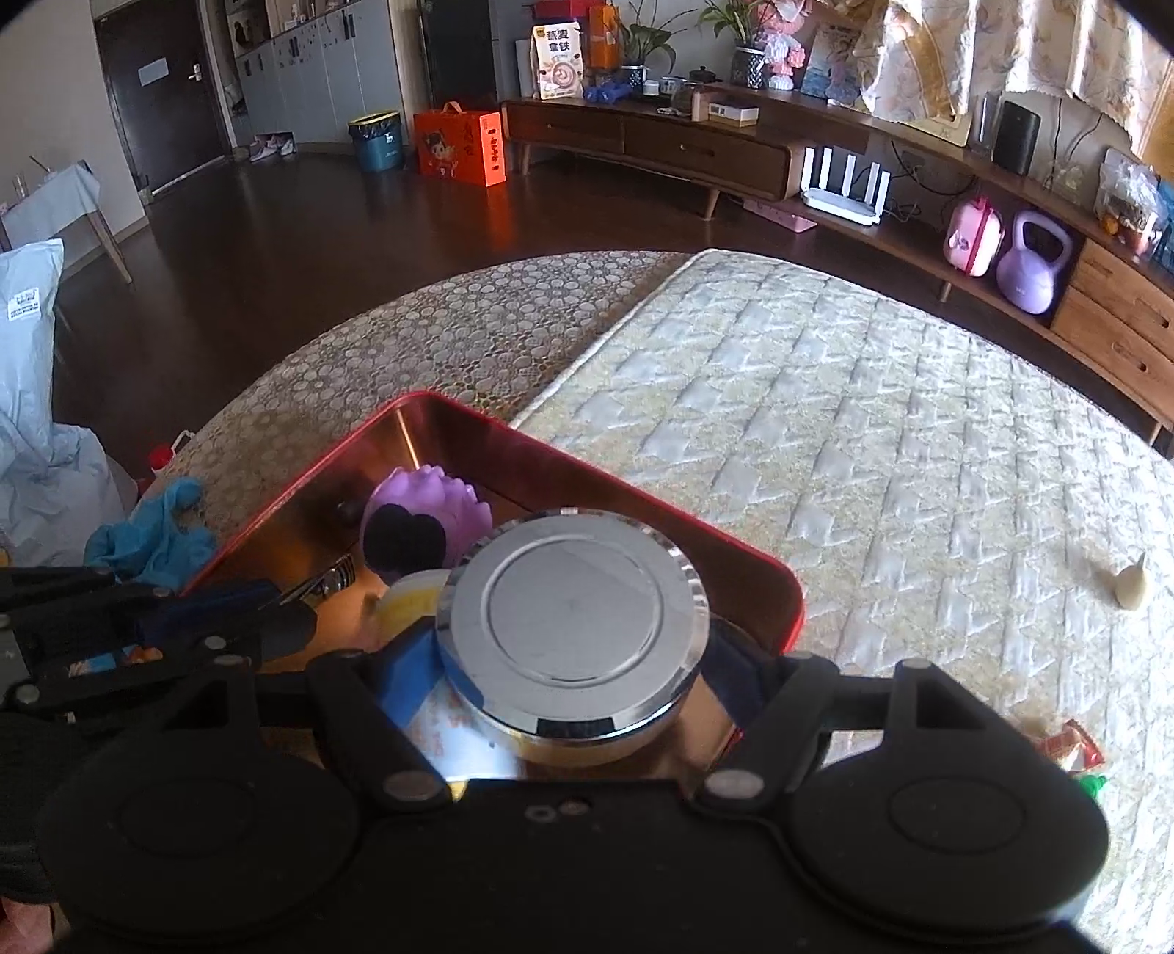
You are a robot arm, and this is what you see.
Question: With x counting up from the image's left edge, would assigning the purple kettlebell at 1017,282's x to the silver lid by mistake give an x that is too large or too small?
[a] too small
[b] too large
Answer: b

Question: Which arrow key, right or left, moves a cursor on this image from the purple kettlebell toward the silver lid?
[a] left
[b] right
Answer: a

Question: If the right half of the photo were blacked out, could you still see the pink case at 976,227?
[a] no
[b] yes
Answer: a

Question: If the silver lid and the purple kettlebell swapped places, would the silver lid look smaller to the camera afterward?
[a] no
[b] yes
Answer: b

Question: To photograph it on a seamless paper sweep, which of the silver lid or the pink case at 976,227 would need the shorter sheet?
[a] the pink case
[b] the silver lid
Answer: b

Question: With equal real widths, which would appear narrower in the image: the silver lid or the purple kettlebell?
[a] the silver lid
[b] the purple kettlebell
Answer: b

